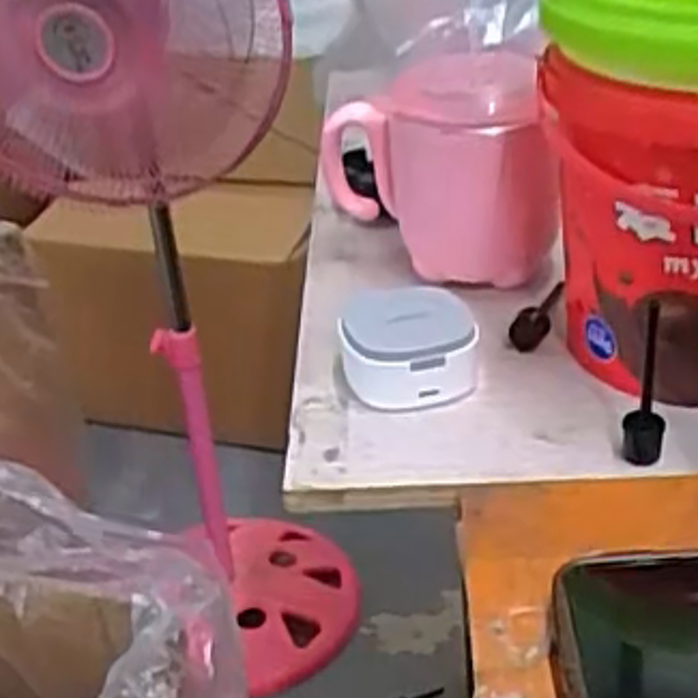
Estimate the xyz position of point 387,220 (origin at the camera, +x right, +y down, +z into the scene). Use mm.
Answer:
(19, -64, 598)

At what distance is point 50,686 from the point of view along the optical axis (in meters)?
0.847

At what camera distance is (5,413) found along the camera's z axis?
1248mm

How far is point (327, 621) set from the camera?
4.455 feet

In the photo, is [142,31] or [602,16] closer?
[602,16]

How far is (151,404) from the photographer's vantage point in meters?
1.726

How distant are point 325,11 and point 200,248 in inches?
13.67

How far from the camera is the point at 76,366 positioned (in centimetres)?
167.2

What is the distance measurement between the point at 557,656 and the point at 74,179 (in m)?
0.889

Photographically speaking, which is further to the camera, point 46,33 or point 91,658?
point 46,33

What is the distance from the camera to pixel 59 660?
832mm

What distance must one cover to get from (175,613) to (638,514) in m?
0.421

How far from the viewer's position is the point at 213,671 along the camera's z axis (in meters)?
0.737

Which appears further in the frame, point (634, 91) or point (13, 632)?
point (13, 632)

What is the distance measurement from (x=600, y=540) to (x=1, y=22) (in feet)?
2.686

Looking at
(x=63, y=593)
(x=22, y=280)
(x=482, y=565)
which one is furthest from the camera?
(x=22, y=280)

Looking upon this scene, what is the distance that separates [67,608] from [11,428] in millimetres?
481

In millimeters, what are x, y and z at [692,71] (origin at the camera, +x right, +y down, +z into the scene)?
(111, -89, 389)

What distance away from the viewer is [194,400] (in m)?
1.286

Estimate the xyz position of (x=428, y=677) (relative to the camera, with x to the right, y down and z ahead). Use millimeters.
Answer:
(87, 358, 1294)

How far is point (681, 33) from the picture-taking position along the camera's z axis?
38.9 cm

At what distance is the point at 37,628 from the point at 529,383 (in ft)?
1.543

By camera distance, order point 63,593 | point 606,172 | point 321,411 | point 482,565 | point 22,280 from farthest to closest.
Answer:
point 22,280 → point 63,593 → point 321,411 → point 606,172 → point 482,565
